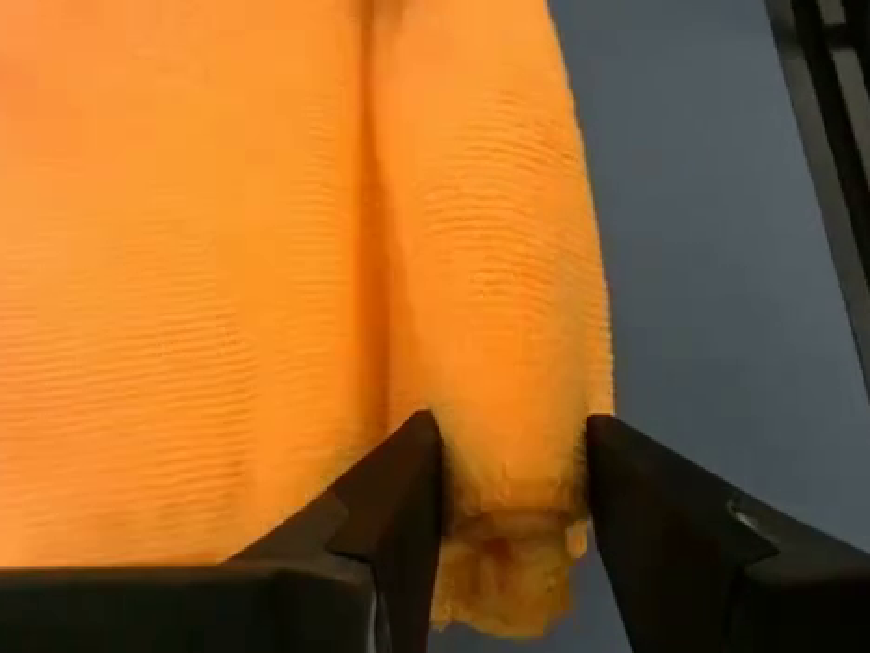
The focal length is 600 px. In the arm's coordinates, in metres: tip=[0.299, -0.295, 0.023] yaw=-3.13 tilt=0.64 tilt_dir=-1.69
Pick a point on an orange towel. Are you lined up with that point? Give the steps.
Orange towel: pixel (227, 242)
Where the gripper would land if it went straight down: (514, 444)
Offset right in the image: about -0.056 m
Offset up in the image: about 0.040 m
Image right, in the arm's axes = (cos(yaw), sin(yaw)) = (cos(-3.13), sin(-3.13)) = (-1.000, -0.012)
Image up, in the arm's axes = (-sin(yaw), cos(yaw)) = (0.012, -1.000)
Move = offset right * image right + offset up * image up = -0.056 * (-1.000, -0.012) + 0.040 * (0.012, -1.000) = (0.056, -0.039) m
New position = tip + move = (0.299, -0.295) + (0.056, -0.039) = (0.355, -0.334) m
Distance to move = sqrt(0.056^2 + (-0.039)^2) = 0.068 m
Lined up (within 0.02 m)? 0.068 >= 0.02, so no
